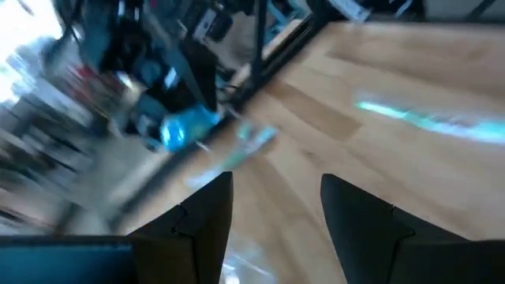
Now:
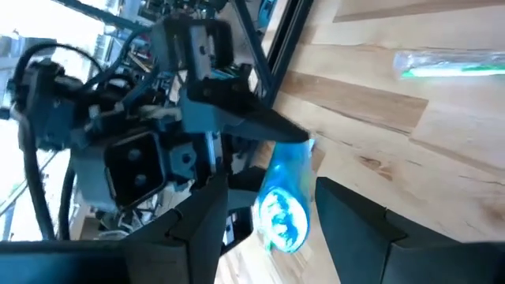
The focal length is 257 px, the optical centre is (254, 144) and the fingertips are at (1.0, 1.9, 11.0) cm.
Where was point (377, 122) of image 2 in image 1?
[323, 129]
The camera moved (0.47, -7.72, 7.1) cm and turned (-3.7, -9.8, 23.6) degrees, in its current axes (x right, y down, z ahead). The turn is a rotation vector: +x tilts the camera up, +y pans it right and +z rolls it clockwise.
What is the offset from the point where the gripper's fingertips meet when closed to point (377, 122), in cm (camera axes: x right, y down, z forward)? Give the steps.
In image 1: (323, 129)
Lens distortion: small
Corrected for the turn = (323, 129) rotated by (3.7, 9.8, -23.6) degrees = (356, 74)
Shift in y = 74 − 122 = -48 px
Pixels from centre = 74 − 144 = -70 px
Depth = (focal length × move down − pixels from centre × move ahead) / shift = (257 × (-7.72) − (-70) × 7.1) / (-48) = (-1984.04 − (-497)) / (-48) = -1487.04 / (-48) = 31.0 cm
Right of the camera ≈ 15.0 cm
Down from the camera ≈ -2.7 cm
From the fingertips = (right, down, depth) − fingertips = (15.0, -2.7, 31.0) − (1.0, 1.9, 11.0) = (14.0, -4.6, 20.0) cm
Would the fingertips close on that exact spot? no
